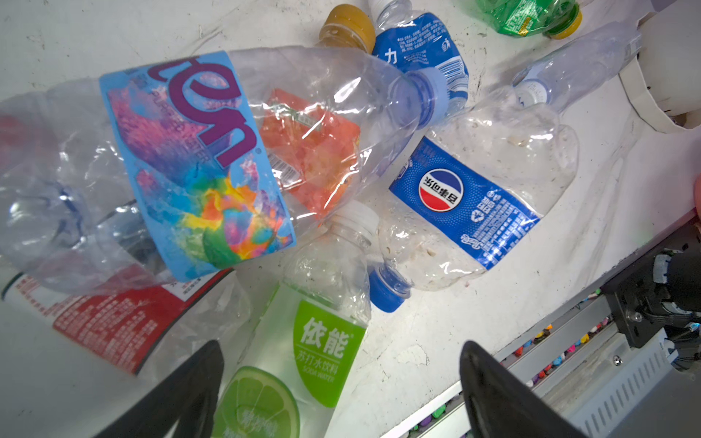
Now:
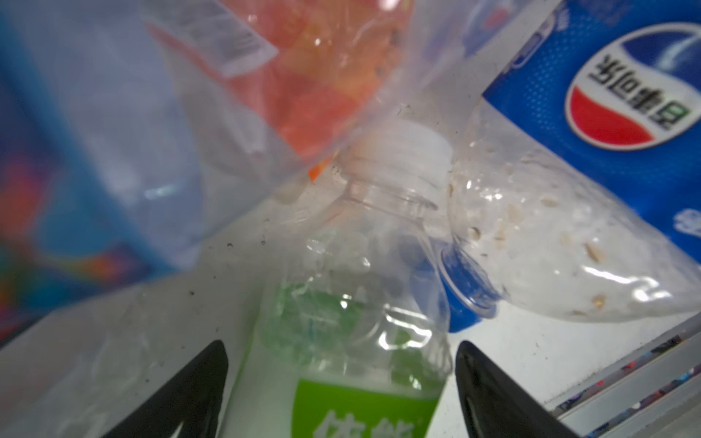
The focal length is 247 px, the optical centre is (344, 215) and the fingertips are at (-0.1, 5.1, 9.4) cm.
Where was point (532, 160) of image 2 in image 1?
[408, 216]
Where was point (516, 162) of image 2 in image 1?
[402, 217]
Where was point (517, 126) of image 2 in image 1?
[403, 202]
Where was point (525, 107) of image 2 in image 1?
[405, 194]
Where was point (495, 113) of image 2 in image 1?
[394, 196]
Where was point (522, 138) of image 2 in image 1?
[405, 206]
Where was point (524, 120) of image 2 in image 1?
[405, 199]
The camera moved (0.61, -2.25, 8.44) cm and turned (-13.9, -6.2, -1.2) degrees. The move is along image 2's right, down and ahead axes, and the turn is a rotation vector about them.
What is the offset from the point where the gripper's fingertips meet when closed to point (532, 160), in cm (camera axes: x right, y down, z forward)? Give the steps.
In image 1: (408, 216)
Lens distortion: small
With the camera's turn undone = (408, 216) rotated by (13.9, 6.2, 1.2) degrees = (441, 156)
Disparity in x = 441 - 532 = -91 px
Pixels from centre = 441 - 344 = 97 px
Depth = (focal length × move right - pixels from centre × move ahead) / disparity = (247 × 0.61 - 97 × 8.44) / (-91) = (150.67 - 818.68) / (-91) = -668.01 / (-91) = 7.3 cm
Right of the camera = (x - centre x) × depth / focal length = (532 - 344) × 7.3 / 247 = 5.6 cm
Down from the camera = (y - centre y) × depth / focal length = (160 - 215) × 7.3 / 247 = -1.6 cm
Offset = (right, down, depth) - fingertips = (5.6, -1.6, 7.3) - (-0.1, 5.1, 9.4) = (5.7, -6.7, -2.1) cm
Between the fingers? no
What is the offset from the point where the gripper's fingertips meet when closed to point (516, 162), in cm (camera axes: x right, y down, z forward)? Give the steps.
In image 1: (402, 217)
Lens distortion: small
With the camera's turn undone = (402, 217) rotated by (13.9, 6.2, 1.2) degrees = (434, 157)
Disparity in x = 434 - 516 = -82 px
Pixels from centre = 434 - 344 = 90 px
Depth = (focal length × move right - pixels from centre × move ahead) / disparity = (247 × 0.61 - 90 × 8.44) / (-82) = (150.67 - 759.6) / (-82) = -608.93 / (-82) = 7.4 cm
Right of the camera = (x - centre x) × depth / focal length = (516 - 344) × 7.4 / 247 = 5.2 cm
Down from the camera = (y - centre y) × depth / focal length = (162 - 215) × 7.4 / 247 = -1.6 cm
Offset = (right, down, depth) - fingertips = (5.2, -1.6, 7.4) - (-0.1, 5.1, 9.4) = (5.3, -6.7, -2.0) cm
Between the fingers? no
